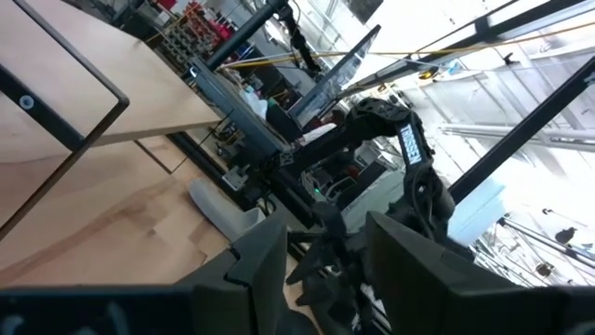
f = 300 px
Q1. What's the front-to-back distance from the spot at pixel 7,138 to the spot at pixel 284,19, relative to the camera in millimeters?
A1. Depth difference is 805 mm.

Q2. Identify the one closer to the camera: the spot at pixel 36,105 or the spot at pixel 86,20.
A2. The nearer one is the spot at pixel 36,105.

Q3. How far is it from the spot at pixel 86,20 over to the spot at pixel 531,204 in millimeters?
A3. Close to 4194 mm.

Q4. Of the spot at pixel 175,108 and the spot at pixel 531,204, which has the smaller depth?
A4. The spot at pixel 175,108.

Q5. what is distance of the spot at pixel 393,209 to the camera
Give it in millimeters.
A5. 432 mm from the camera.

